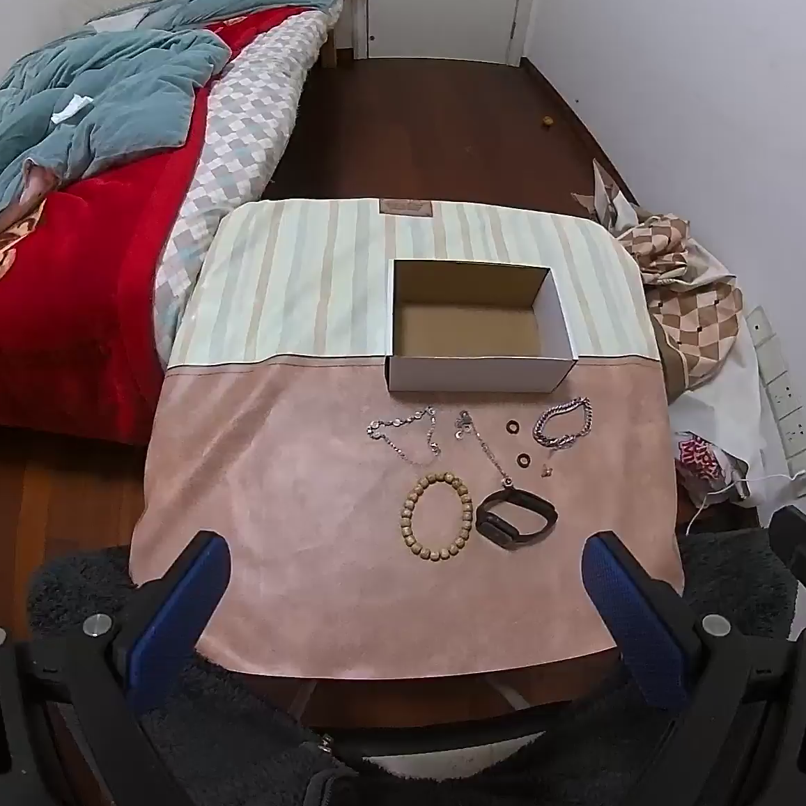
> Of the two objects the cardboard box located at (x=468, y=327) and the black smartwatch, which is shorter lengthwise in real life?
black smartwatch
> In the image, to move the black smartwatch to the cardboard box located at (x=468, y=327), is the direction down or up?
up
